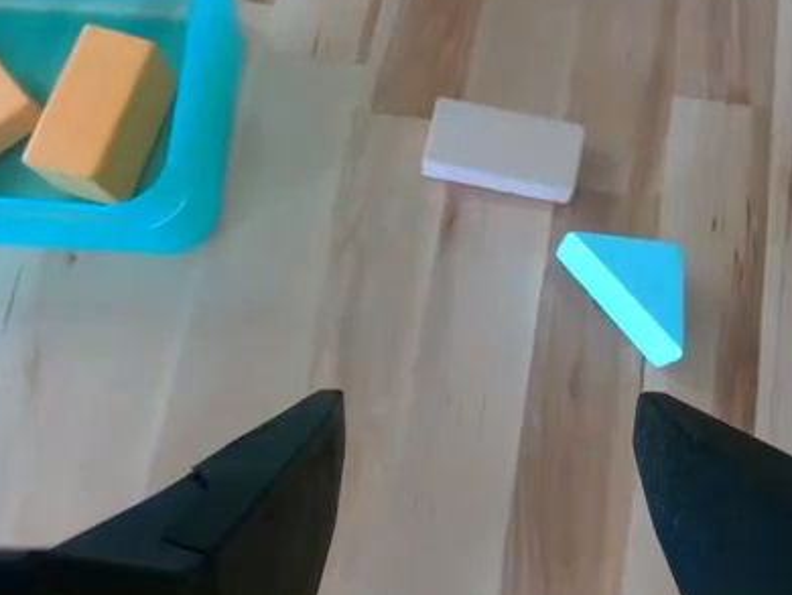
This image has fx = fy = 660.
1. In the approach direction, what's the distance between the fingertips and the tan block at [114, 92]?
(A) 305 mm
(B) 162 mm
(B) 162 mm
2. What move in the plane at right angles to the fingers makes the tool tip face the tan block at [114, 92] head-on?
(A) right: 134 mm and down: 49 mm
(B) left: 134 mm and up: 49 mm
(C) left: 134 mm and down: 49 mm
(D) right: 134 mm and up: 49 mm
(B) left: 134 mm and up: 49 mm
